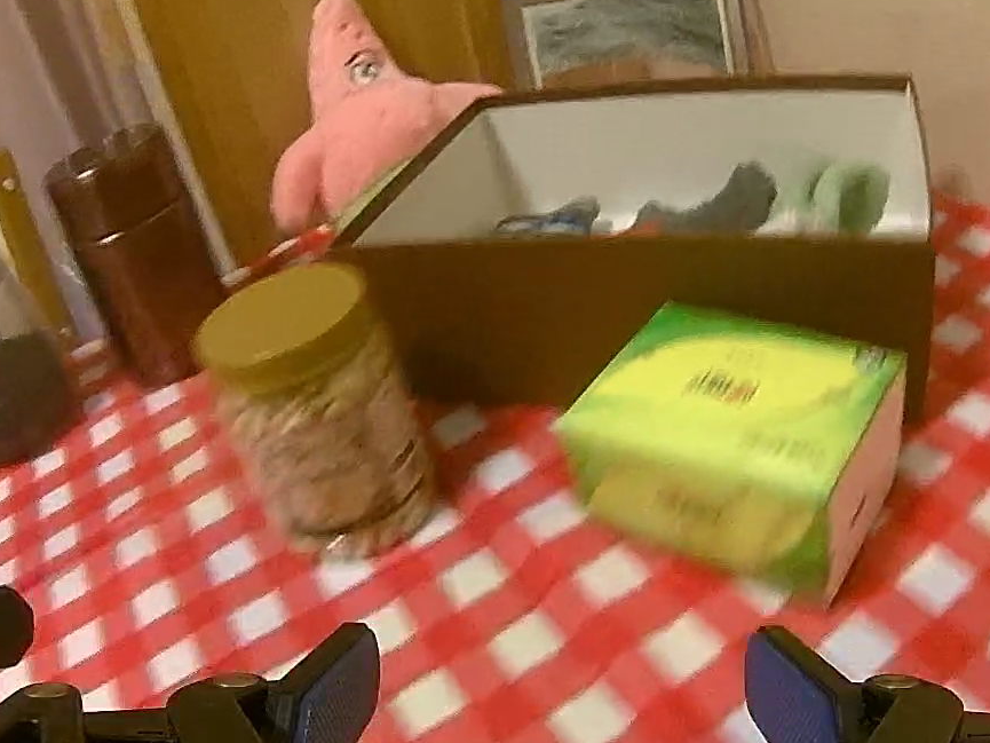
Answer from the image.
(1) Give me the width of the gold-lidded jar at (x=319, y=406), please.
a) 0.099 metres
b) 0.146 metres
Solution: a)
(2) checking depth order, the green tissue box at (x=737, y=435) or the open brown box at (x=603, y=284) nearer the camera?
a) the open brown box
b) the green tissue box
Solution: b)
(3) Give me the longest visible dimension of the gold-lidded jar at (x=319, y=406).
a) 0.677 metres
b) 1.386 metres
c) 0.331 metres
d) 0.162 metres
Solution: d)
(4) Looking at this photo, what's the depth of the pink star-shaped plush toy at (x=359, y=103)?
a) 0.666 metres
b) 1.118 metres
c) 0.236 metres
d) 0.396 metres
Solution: a)
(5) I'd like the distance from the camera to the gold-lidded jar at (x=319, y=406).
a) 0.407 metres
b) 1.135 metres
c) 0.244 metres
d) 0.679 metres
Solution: a)
